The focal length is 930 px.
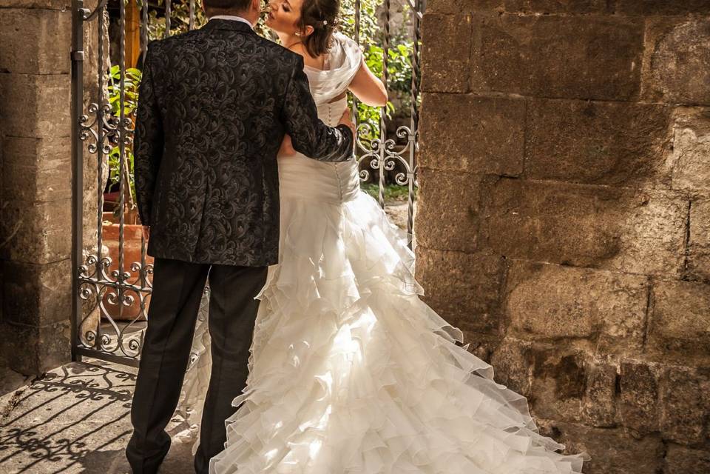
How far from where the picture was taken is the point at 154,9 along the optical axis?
9375mm

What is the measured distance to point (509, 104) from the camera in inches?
151

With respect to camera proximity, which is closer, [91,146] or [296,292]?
[296,292]

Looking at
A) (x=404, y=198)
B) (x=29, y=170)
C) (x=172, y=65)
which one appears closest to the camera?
(x=172, y=65)

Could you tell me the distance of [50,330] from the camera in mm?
5371

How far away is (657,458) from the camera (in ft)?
12.6

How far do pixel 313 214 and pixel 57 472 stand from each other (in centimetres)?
165

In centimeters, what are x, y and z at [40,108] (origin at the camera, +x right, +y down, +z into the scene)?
(-173, -71, 511)

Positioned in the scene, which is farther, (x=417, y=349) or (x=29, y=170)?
(x=29, y=170)

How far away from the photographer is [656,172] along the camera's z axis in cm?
372

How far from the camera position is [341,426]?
3492 millimetres

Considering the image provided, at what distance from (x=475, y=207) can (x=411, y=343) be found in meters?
0.66

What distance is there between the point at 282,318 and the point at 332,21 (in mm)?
1172

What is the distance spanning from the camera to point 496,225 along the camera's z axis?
12.9 feet

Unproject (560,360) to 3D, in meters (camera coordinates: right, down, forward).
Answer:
(0.87, 0.52, 3.95)

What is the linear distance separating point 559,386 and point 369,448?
97cm

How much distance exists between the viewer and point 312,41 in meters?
3.61

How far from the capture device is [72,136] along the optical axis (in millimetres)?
5320

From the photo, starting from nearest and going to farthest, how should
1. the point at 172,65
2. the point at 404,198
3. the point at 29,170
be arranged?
the point at 172,65
the point at 29,170
the point at 404,198

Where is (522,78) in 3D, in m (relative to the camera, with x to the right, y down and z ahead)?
(0.69, -0.65, 3.82)

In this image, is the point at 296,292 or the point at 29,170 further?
the point at 29,170

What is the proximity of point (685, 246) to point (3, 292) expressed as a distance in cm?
379

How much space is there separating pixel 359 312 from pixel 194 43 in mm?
1207
